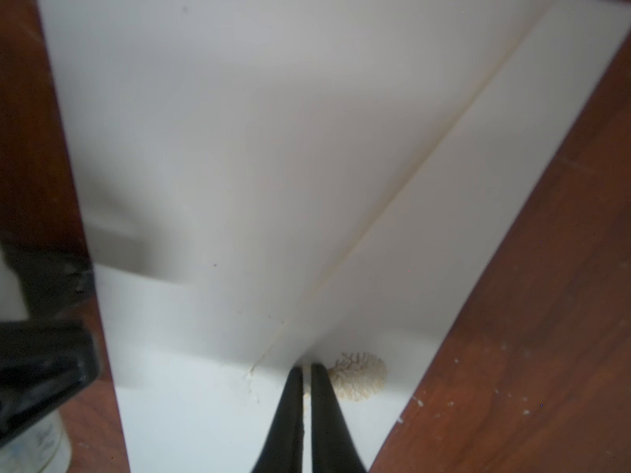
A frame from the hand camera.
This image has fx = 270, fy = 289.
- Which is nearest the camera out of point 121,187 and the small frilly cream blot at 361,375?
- Point 121,187
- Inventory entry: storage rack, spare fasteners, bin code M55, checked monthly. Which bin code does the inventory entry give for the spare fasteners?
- M55
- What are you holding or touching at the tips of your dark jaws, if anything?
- A small cream-coloured piece
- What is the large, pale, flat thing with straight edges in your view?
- It looks like a white sheet or board.
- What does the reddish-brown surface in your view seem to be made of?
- It seems to be made of wood.
